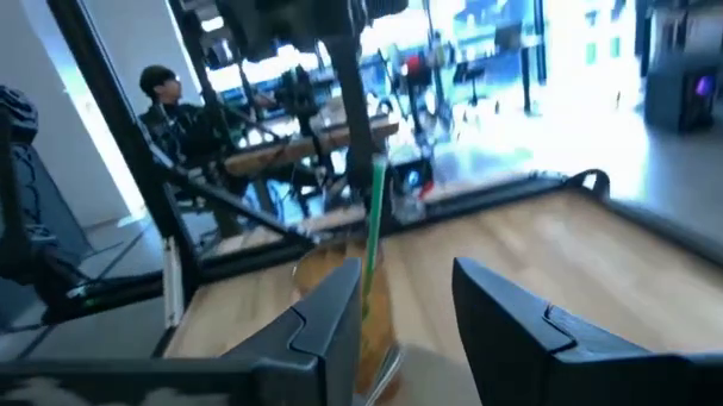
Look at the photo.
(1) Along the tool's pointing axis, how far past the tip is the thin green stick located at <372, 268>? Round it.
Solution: About 0.20 m
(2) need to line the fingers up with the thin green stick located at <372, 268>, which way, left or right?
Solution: Left
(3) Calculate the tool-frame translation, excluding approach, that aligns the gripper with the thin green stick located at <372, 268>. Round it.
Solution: 0.02 m left, then 0.11 m down
